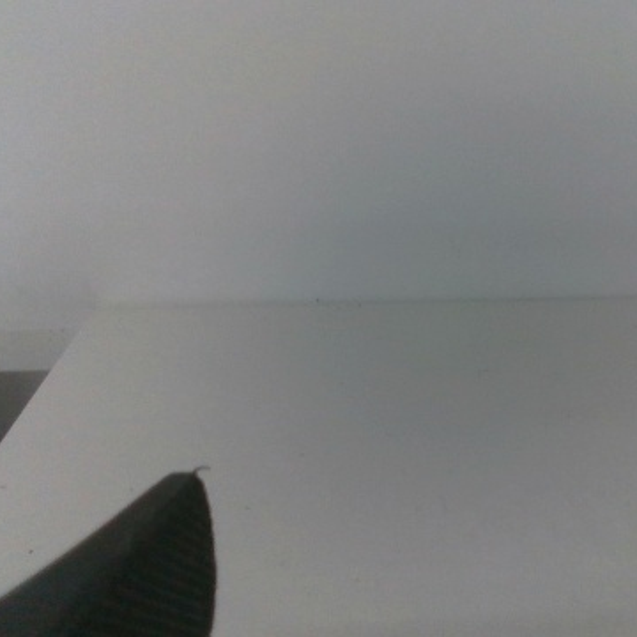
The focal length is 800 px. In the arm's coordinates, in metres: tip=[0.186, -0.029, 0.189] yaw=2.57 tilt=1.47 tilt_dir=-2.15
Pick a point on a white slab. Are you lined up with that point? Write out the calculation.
White slab: pixel (460, 450)
Going straight down, the gripper lands: below the image
Error right in the image ≈ 0.024 m
Error up in the image ≈ 0.289 m
Image right, in the arm's axes = (cos(yaw), sin(yaw)) = (cos(2.57), sin(2.57)) = (-0.841, 0.541)
Image up, in the arm's axes = (-sin(yaw), cos(yaw)) = (-0.541, -0.841)
Move = error right × image right + error up × image up = 0.024 × (-0.841, 0.541) + 0.289 × (-0.541, -0.841) = (-0.177, -0.230) m
Goal = tip + move = (0.186, -0.029) + (-0.177, -0.230) = (0.009, -0.259) m
Length of the move = √((-0.177)² + (-0.230)²) = 0.290 m
Lined up (within 0.02 m)? 0.290 ≥ 0.02, so no
